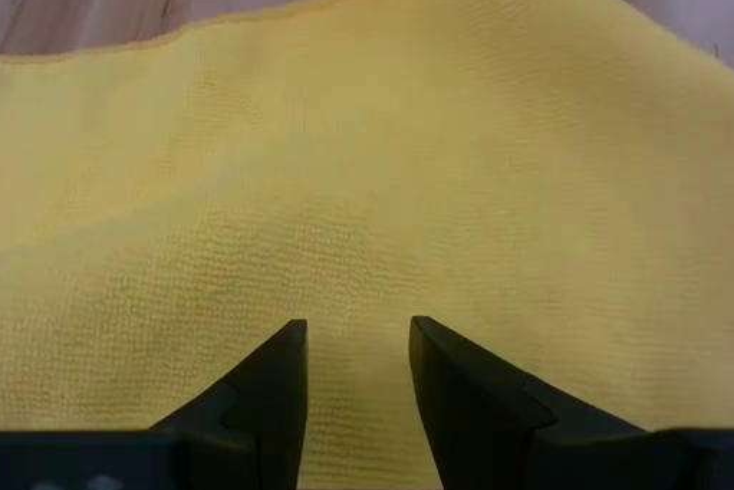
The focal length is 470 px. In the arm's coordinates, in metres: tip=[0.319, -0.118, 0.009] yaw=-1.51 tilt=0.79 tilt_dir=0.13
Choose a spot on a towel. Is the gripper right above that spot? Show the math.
Towel: pixel (352, 161)
Where the gripper would land: (355, 348)
Gap right in the image ≈ 0.001 m
Gap up in the image ≈ 0.055 m
Image right, in the arm's axes = (cos(yaw), sin(yaw)) = (cos(-1.51), sin(-1.51)) = (0.061, -0.998)
Image up, in the arm's axes = (-sin(yaw), cos(yaw)) = (0.998, 0.061)
Move = gap right × image right + gap up × image up = 0.001 × (0.061, -0.998) + 0.055 × (0.998, 0.061) = (0.055, 0.002) m
New position = tip + move = (0.319, -0.118) + (0.055, 0.002) = (0.374, -0.116) m
Length of the move = √(0.055² + 0.002²) = 0.055 m
Lined up (within 0.02 m)? 0.055 ≥ 0.02, so no
